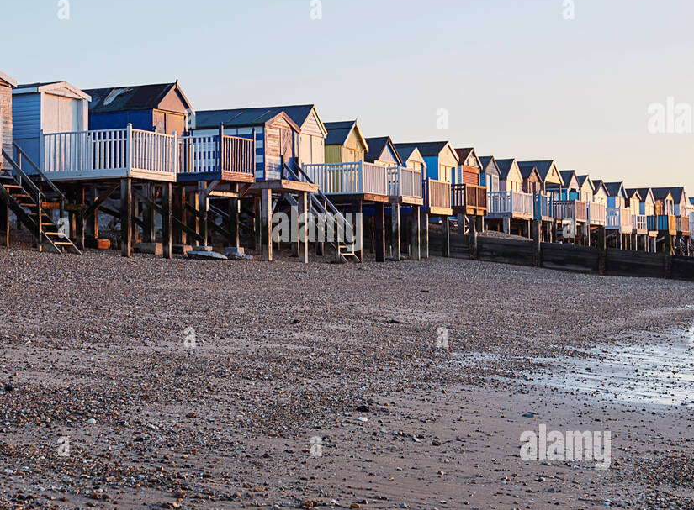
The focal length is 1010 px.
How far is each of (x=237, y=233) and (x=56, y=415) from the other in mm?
20838

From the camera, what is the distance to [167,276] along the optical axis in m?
20.7

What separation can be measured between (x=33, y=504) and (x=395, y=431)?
3.77m

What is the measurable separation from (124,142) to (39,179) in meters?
2.83

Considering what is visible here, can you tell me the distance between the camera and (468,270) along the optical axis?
34.4m

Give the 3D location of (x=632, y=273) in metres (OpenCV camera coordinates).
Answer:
(12.38, 0.81, 44.19)

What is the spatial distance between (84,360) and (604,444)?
5692 millimetres

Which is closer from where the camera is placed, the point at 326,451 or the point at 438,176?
the point at 326,451

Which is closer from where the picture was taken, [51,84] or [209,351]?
[209,351]

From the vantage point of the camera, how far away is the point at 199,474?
7295mm

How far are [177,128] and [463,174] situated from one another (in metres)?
27.2

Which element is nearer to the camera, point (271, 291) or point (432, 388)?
point (432, 388)

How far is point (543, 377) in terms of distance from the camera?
41.8ft

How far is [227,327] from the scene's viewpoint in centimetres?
1464

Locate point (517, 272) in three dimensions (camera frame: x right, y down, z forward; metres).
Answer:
(6.22, 0.65, 36.98)

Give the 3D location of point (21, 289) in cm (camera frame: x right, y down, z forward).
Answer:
(-518, 55, 1591)

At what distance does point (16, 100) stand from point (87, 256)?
26.5 feet

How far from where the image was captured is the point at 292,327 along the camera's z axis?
1527cm

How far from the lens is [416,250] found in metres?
39.2

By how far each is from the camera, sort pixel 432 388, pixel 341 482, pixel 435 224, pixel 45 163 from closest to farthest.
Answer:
pixel 341 482 < pixel 432 388 < pixel 45 163 < pixel 435 224

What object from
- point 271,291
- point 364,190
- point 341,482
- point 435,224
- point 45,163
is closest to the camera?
point 341,482

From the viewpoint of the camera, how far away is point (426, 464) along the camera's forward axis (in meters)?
8.06

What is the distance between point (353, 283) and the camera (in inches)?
929
